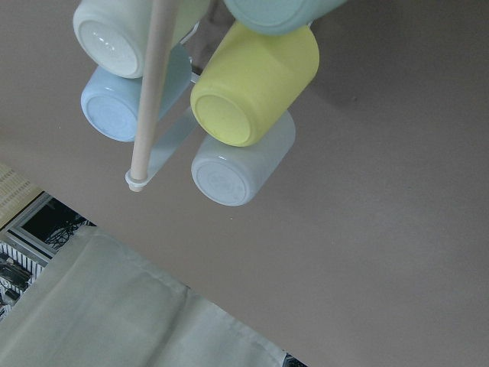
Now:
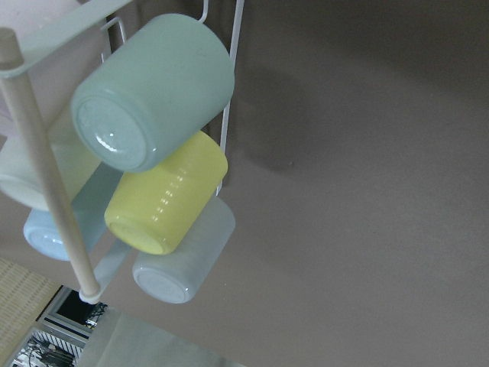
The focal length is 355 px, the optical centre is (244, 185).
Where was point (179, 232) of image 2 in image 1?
[269, 123]
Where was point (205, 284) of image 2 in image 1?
[208, 216]
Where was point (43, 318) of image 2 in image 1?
[7, 230]
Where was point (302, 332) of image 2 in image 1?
[291, 280]
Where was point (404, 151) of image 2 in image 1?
[476, 106]
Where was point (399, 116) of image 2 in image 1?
[488, 67]
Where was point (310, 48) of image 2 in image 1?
out of view
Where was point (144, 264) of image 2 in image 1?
[212, 155]
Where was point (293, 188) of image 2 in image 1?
[345, 126]
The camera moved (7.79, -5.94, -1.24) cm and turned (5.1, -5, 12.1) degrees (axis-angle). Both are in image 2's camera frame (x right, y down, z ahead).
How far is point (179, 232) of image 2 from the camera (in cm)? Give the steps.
Match in image 1: (269, 123)
Lens distortion: small
Corrected for the turn = (269, 123) rotated by (-5.1, 5, -12.1) degrees = (289, 147)
Parallax in x = 289 - 179 = 110 px
Pixels from centre = 289 - 244 = 45 px
Depth = (focal length * move right - pixels from centre * move ahead) / parallax = (355 * 7.79 - 45 * (-1.24)) / 110 = (2765.45 - (-55.8)) / 110 = 2821.25 / 110 = 25.6 cm
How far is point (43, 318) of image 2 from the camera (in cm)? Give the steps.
Match in image 1: (7, 230)
Lens distortion: small
Corrected for the turn = (7, 230) rotated by (-5.1, 5, -12.1) degrees = (62, 304)
Parallax in x = 62 - 43 = 19 px
Pixels from centre = 62 - 244 = -182 px
Depth = (focal length * move right - pixels from centre * move ahead) / parallax = (355 * 7.79 - (-182) * (-1.24)) / 19 = (2765.45 - 225.68) / 19 = 2539.77 / 19 = 133.7 cm
